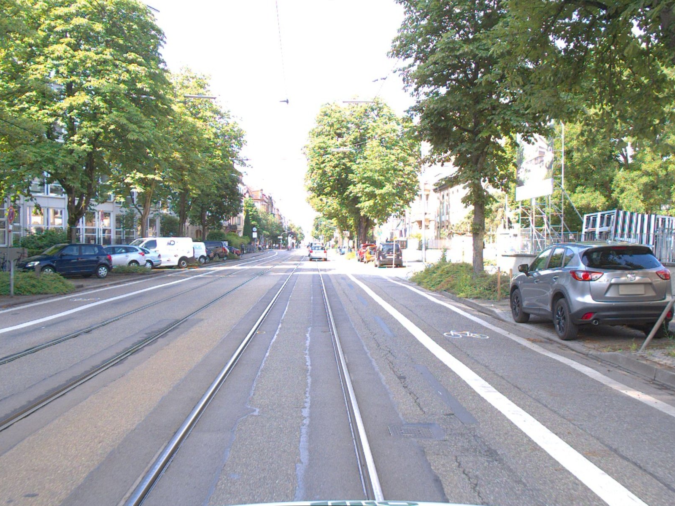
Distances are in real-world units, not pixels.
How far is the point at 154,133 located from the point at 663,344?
25144 millimetres

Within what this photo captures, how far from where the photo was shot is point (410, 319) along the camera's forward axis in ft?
50.3

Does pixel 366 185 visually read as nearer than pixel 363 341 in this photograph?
No

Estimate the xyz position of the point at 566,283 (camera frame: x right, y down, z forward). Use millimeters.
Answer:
(4168, 522, 12452)

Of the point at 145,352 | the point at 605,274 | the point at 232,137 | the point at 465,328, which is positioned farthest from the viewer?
the point at 232,137

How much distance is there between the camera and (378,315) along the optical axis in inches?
628

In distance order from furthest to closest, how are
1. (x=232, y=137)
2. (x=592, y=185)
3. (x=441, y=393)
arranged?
(x=232, y=137) → (x=592, y=185) → (x=441, y=393)

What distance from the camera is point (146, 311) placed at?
55.5 feet

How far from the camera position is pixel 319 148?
67007 mm

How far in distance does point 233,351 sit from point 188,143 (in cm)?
3613

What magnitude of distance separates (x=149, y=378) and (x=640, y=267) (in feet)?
29.6

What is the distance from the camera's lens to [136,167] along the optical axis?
3712cm

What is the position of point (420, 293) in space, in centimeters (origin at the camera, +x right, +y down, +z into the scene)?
(293, 136, 2421)

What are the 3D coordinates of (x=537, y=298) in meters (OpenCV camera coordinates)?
(4.00, 0.87, 13.69)

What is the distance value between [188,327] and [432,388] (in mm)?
6946

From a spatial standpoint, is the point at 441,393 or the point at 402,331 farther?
the point at 402,331

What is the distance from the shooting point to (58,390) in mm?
7532

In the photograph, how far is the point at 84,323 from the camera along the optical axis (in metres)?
14.2

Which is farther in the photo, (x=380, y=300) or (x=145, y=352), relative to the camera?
(x=380, y=300)

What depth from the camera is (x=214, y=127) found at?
56357 millimetres

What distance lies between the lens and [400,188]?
67088mm

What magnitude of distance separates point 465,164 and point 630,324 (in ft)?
41.6

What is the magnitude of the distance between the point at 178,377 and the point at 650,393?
220 inches
